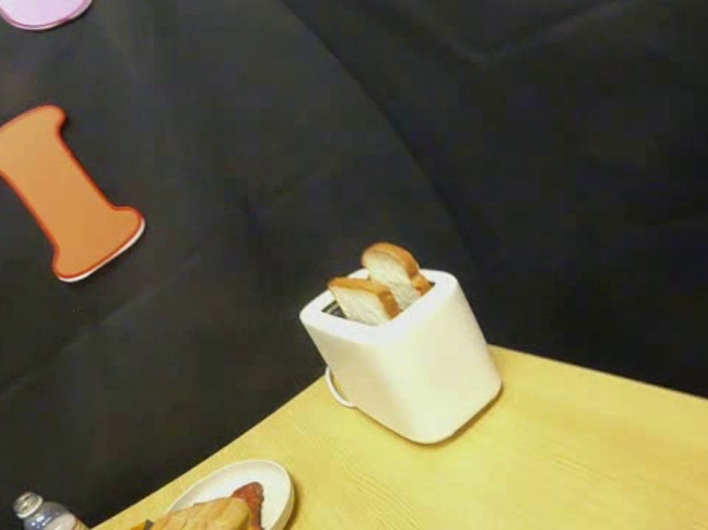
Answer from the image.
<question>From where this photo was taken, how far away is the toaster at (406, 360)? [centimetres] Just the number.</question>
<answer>42.9</answer>
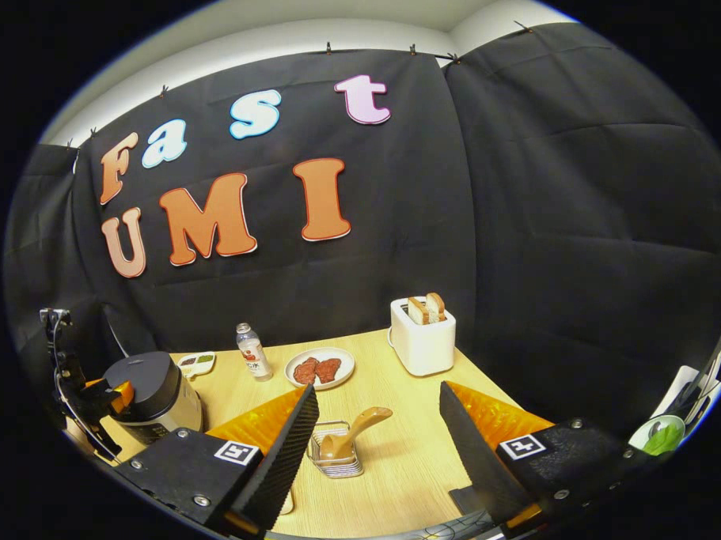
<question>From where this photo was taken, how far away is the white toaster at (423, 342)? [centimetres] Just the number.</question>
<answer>53.5</answer>
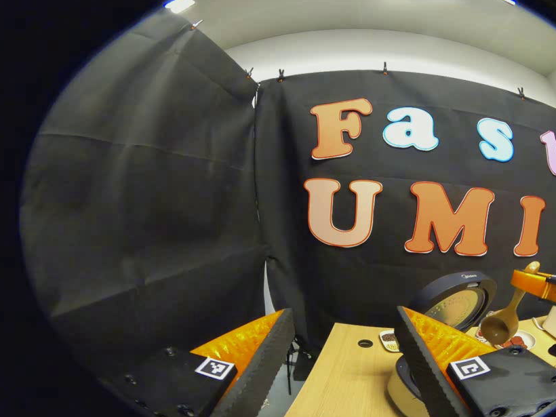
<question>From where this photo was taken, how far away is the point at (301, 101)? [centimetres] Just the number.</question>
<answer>93.2</answer>
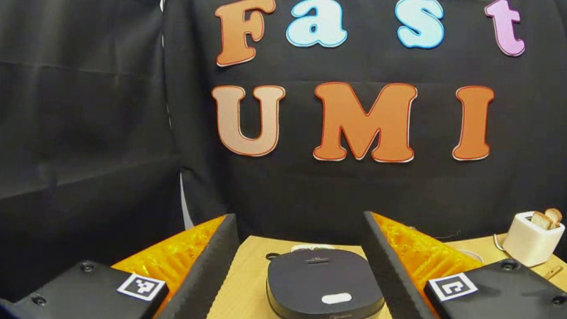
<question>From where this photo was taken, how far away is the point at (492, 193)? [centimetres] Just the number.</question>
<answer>82.0</answer>
